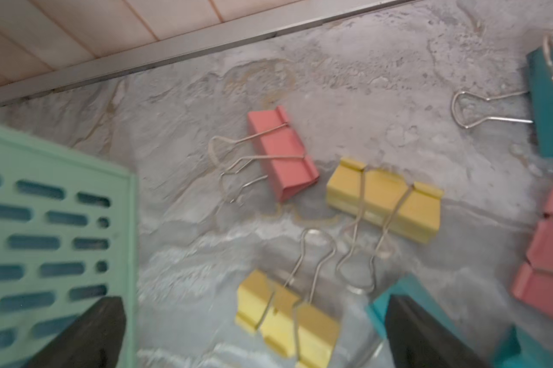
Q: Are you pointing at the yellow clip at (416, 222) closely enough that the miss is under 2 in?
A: nope
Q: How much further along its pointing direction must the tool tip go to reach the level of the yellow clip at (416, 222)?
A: 4.1 cm
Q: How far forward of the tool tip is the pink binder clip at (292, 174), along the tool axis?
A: 7.3 cm
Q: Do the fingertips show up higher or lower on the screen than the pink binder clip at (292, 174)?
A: lower
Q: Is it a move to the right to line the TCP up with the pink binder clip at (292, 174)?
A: yep
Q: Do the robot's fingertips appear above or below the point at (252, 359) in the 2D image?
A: above
